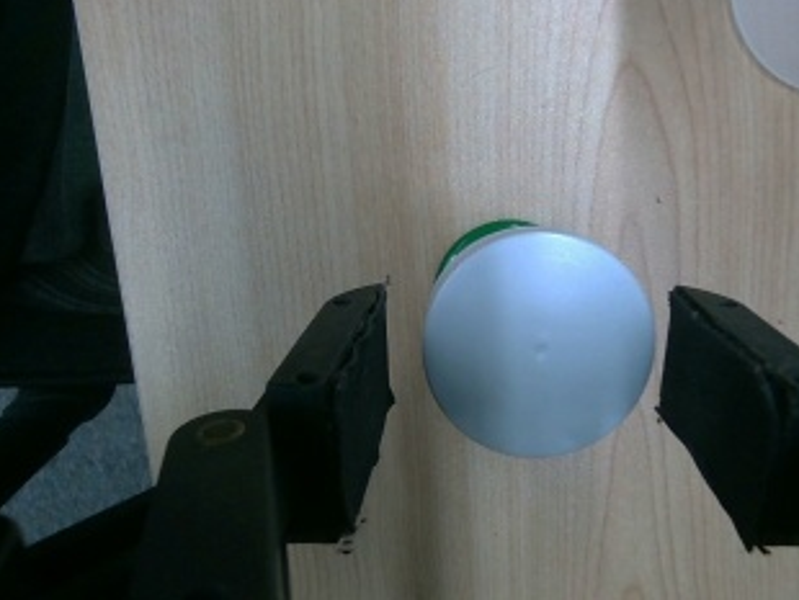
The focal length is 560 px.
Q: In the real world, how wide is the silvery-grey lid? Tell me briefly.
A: Measured across, the silvery-grey lid comes to 4.0 cm.
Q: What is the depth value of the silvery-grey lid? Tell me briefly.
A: The range from the camera to the silvery-grey lid is 9.6 cm.
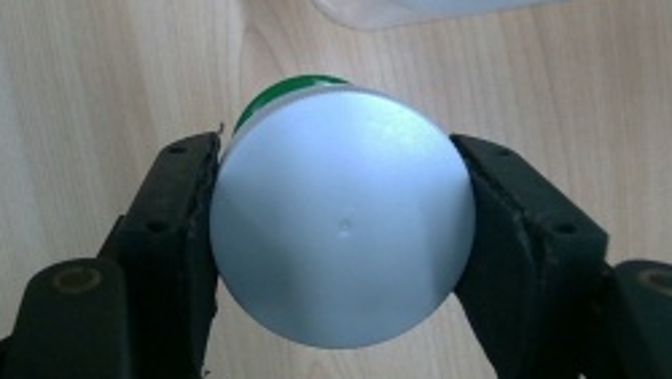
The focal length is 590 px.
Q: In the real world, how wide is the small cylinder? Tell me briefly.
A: Measured across, the small cylinder comes to 3.9 cm.
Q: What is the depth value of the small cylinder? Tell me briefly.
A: The range from the camera to the small cylinder is 8.6 cm.
